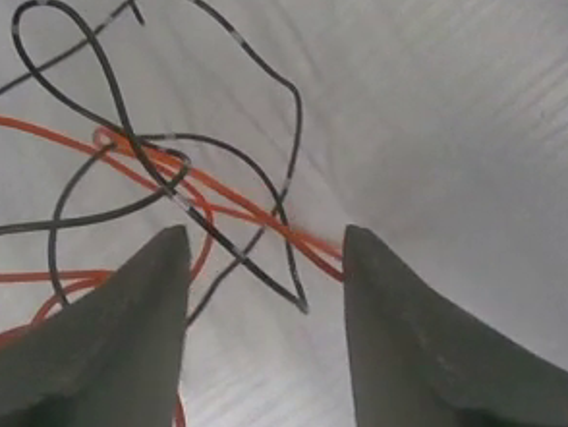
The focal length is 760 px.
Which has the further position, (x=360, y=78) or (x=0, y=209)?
(x=0, y=209)

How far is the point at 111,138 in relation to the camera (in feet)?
0.746

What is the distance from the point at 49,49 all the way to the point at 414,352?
18.2cm

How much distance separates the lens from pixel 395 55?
0.189m

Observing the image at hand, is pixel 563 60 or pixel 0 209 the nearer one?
pixel 563 60

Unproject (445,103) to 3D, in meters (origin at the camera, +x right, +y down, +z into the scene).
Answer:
(0.040, -0.027, 0.186)

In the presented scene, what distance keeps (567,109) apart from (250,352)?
10.8 centimetres

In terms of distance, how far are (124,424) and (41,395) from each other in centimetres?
1.9

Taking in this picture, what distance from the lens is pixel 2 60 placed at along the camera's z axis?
0.241m

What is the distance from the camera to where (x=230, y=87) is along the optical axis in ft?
0.685

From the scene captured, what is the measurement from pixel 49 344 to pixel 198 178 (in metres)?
0.128

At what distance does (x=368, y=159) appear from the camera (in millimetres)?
196

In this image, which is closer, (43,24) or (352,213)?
(352,213)

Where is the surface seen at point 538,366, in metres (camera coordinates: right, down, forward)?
(0.029, 0.017, 0.088)

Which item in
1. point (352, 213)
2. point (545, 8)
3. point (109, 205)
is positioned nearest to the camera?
point (545, 8)

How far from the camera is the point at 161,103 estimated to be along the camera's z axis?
21.8cm

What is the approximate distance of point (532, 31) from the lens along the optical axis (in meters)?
0.176

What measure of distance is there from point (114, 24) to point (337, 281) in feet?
0.329

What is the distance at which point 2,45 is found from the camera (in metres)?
0.240

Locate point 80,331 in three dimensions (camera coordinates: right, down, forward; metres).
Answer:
(-0.026, 0.015, 0.096)

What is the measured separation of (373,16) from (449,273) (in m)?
0.068

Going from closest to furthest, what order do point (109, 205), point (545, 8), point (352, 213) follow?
point (545, 8) < point (352, 213) < point (109, 205)

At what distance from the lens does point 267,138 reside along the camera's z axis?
0.677 ft
